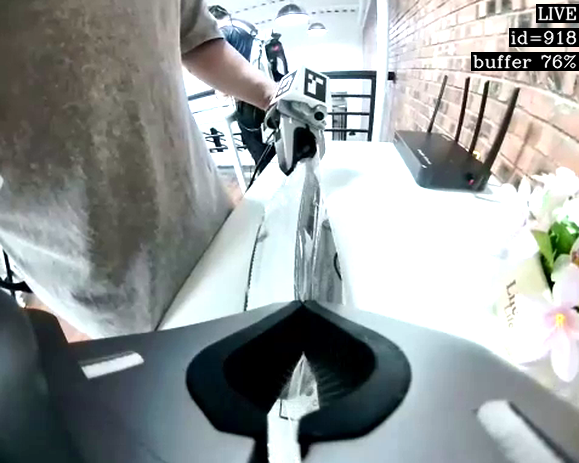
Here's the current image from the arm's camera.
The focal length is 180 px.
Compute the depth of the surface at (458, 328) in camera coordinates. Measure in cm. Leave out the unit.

14.2

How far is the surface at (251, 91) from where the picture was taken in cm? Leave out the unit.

32.0

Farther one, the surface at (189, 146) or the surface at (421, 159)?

surface at (421, 159)

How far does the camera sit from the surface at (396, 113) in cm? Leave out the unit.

118.6

